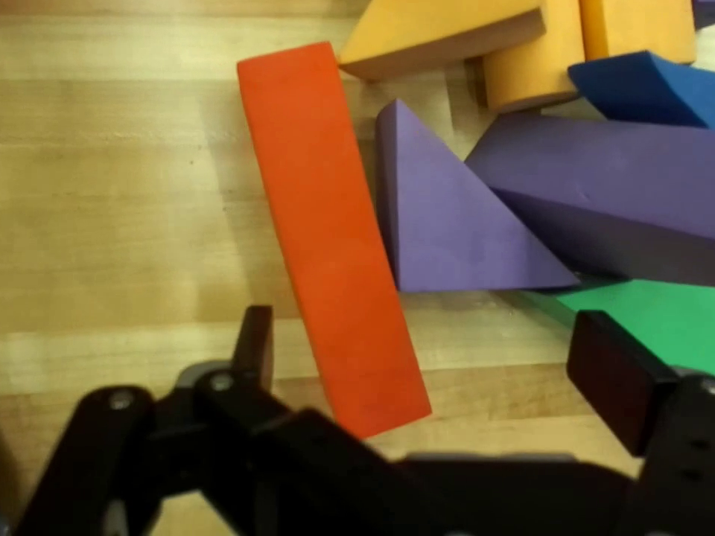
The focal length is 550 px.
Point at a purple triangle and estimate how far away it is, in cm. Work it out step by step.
Position in the image: (458, 216)
Endpoints: (394, 281), (488, 188)
Size in the image = √((488 - 394)² + (281 - 188)²) = 132 px
Physical size ≈ 5.1 cm
Distance = focal length · physical size / size in the image = 550 · 5.1 / 132 = 21.2 cm
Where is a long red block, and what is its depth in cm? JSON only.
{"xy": [334, 237], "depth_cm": 20.5}
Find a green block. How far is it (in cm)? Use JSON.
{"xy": [680, 319], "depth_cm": 22.2}
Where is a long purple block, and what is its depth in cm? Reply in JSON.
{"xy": [652, 186], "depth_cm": 17.4}
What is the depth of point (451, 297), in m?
0.25
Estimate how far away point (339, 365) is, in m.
0.21
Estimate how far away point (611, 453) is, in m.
0.26
